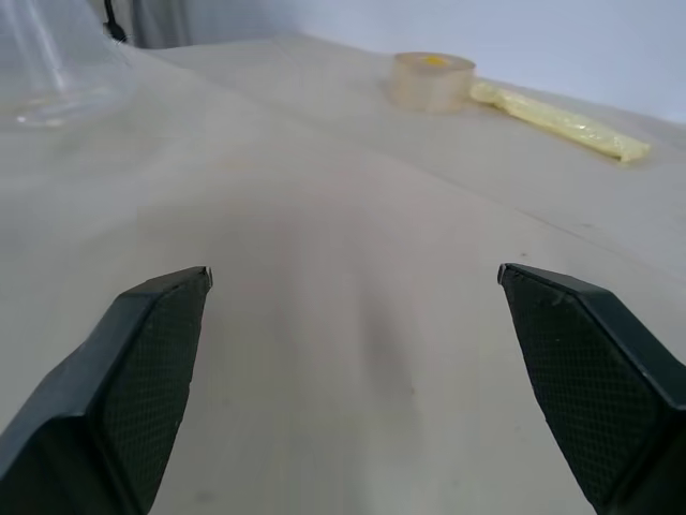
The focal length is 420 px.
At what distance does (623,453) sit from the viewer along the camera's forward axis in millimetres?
62

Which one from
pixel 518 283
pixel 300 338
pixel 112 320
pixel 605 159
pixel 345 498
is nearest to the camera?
pixel 112 320

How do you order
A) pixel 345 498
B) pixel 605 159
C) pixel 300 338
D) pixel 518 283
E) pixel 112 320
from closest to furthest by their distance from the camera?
pixel 112 320 → pixel 518 283 → pixel 345 498 → pixel 300 338 → pixel 605 159

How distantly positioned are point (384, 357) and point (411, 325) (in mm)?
25

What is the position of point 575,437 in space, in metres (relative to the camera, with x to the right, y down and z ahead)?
(0.041, 0.031, 0.072)

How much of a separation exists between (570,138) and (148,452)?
512mm

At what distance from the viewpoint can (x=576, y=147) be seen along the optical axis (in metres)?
0.438

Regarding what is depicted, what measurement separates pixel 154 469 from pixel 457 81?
20.51 inches

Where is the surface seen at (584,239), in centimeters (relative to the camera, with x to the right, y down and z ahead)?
(16.7, -1.0, 28.4)

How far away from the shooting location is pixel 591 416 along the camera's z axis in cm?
6.8

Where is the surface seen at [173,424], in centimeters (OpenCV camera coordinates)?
(-2.9, 3.0, 7.5)

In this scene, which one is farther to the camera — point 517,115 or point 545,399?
point 517,115

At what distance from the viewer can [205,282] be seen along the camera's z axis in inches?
3.86

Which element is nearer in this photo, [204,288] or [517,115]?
[204,288]

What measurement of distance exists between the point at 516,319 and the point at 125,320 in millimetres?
79

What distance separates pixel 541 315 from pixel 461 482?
0.086m

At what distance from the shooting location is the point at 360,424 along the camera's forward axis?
162 millimetres

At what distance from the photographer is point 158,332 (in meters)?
0.071

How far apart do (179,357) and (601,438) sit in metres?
0.073

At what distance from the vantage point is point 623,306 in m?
0.071

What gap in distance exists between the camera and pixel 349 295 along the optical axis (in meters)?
0.222

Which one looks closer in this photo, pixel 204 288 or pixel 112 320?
pixel 112 320

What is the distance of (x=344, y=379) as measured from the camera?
7.04 inches
